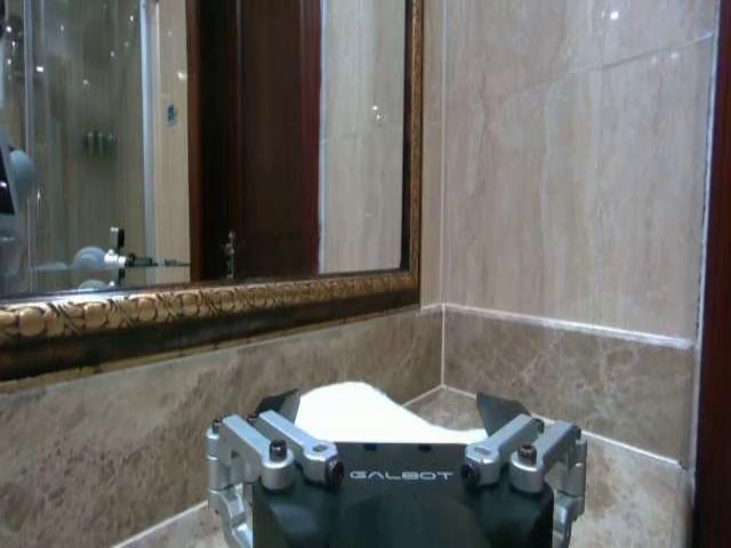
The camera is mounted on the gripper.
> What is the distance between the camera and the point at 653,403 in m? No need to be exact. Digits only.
0.5
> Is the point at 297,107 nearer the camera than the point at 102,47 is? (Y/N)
Y
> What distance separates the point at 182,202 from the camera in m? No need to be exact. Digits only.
1.6
